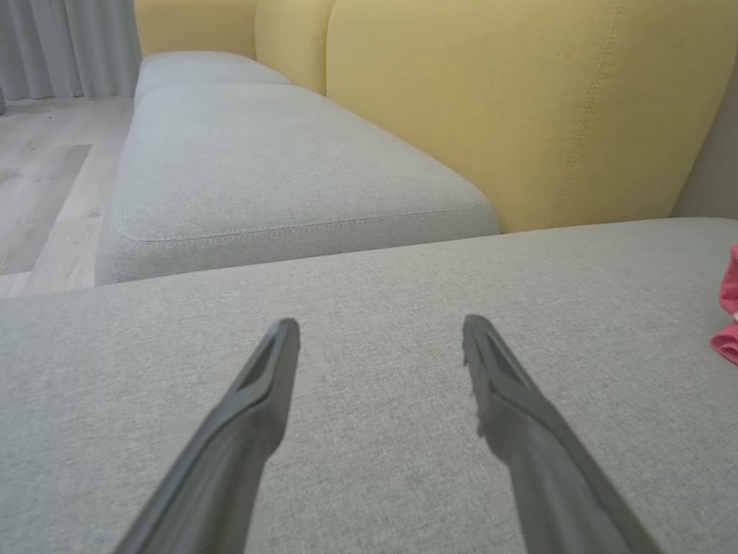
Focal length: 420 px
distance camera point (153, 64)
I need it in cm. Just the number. 193.3
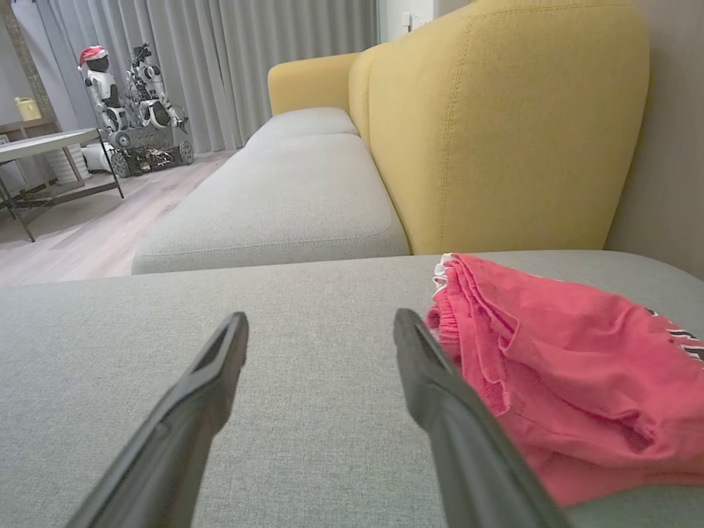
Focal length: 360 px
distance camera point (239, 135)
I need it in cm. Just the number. 364.6
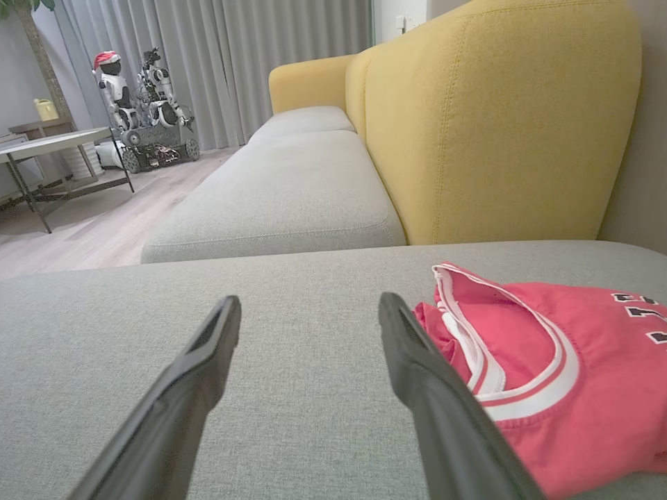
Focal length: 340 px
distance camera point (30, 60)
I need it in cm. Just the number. 277.3
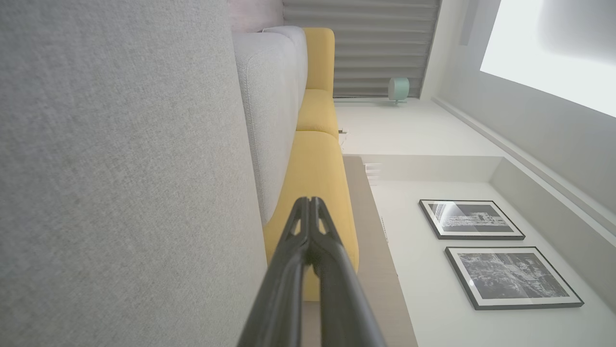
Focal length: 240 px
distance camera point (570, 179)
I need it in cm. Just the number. 169.7
